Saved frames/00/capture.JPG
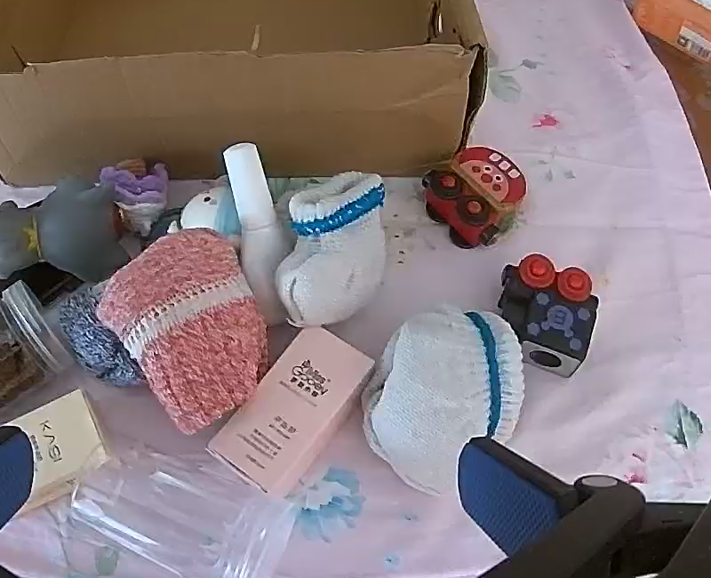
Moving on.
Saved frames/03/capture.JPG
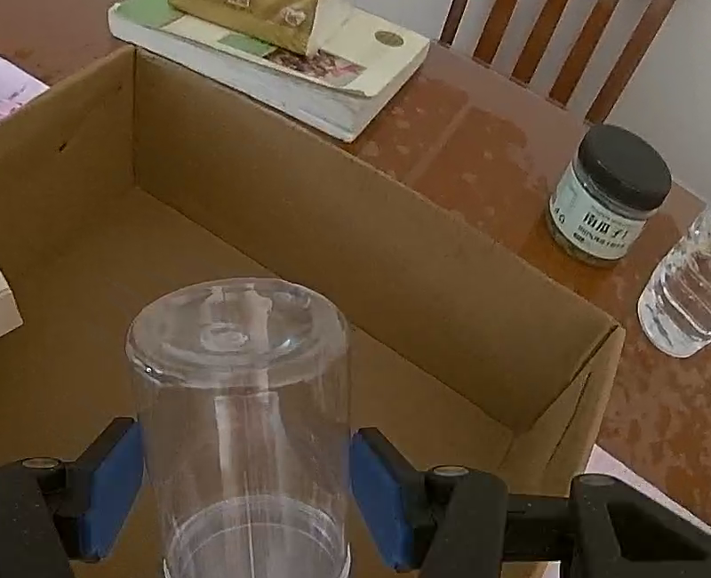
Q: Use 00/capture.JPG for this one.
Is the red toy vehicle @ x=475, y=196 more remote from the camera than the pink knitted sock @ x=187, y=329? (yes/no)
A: yes
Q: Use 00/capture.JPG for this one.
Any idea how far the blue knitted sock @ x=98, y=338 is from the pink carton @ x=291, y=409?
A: 9.7 centimeters
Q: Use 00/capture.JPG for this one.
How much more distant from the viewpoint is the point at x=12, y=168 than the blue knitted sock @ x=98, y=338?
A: 7.4 centimeters
